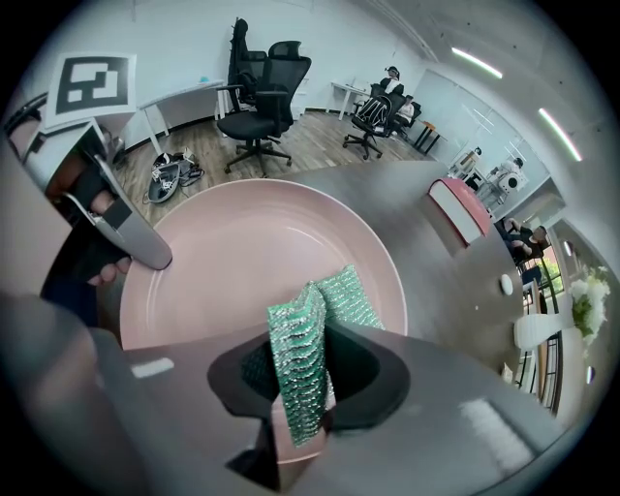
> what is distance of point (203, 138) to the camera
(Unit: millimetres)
It's about 1437 millimetres away.
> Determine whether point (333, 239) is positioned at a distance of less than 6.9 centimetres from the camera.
nope
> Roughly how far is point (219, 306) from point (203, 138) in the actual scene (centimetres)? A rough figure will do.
Just about 246 centimetres.
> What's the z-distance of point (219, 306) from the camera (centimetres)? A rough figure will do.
12 centimetres, roughly.
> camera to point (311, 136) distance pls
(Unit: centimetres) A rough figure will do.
It's roughly 182 centimetres from the lens.
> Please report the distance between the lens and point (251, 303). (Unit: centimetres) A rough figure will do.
It's about 12 centimetres away.
